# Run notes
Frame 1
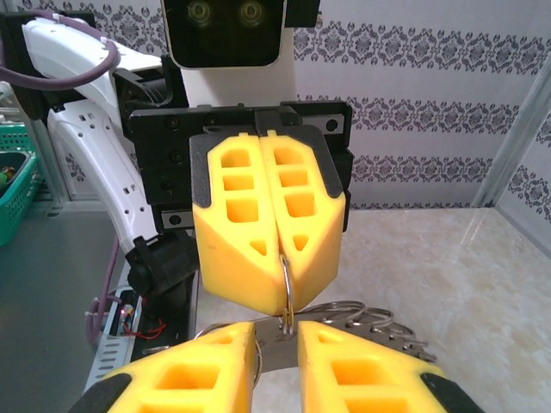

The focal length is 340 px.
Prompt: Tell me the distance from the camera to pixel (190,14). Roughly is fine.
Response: 5 inches

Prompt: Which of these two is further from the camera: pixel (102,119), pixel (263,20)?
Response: pixel (102,119)

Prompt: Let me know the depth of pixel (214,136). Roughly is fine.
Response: 5 inches

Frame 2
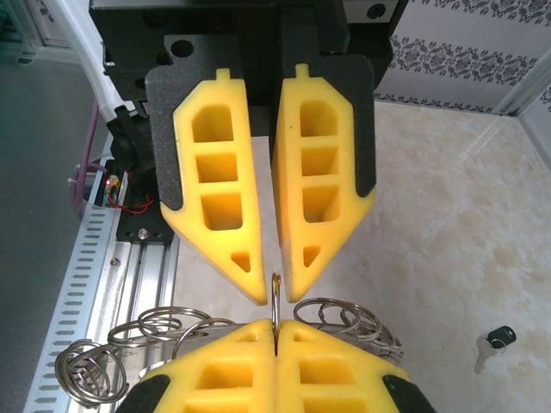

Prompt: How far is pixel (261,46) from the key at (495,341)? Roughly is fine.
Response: 20 inches

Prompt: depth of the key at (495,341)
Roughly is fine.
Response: 18 inches

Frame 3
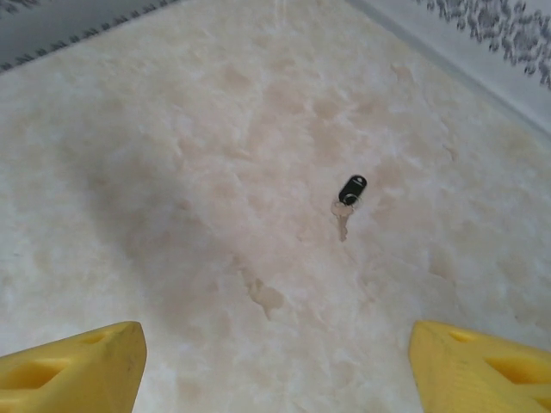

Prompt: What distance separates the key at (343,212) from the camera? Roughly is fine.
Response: 16 inches

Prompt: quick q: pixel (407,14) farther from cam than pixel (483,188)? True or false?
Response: true

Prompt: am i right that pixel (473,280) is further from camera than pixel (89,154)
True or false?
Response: false

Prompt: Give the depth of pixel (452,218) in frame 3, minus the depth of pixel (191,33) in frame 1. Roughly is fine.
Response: 11 inches

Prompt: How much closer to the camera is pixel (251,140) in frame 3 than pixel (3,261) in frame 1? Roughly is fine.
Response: 4 inches

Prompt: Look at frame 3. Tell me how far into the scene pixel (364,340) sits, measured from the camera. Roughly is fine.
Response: 13 inches

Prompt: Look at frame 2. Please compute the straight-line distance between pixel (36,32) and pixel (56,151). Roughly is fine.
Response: 11 inches

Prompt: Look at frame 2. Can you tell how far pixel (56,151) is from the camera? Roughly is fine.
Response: 19 inches

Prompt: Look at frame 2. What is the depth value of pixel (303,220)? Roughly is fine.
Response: 4 inches

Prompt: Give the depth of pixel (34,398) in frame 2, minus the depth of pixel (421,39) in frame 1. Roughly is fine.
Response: -12 inches

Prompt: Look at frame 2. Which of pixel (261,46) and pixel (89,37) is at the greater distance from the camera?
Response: pixel (89,37)

